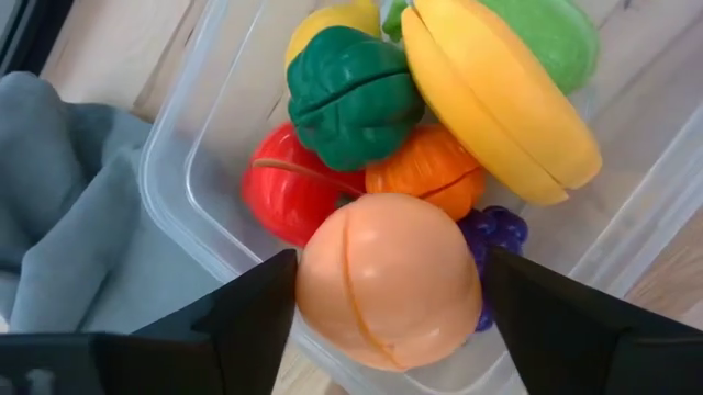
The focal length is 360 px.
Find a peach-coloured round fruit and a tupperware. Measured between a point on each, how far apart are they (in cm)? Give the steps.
Peach-coloured round fruit: at (389, 285), depth ≈ 8.7 cm
Tupperware: at (601, 235), depth ≈ 15.4 cm
Gap in the image plane ≈ 9.9 cm
Depth gap = 15.4 - 8.7 = 6.7 cm
Distance = √(gap in the image plane² + depth gap²) = √(9.9² + 6.7²) = 12.0 cm
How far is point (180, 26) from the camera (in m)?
0.227
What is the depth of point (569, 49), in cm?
11.7
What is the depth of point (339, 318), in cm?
8.9
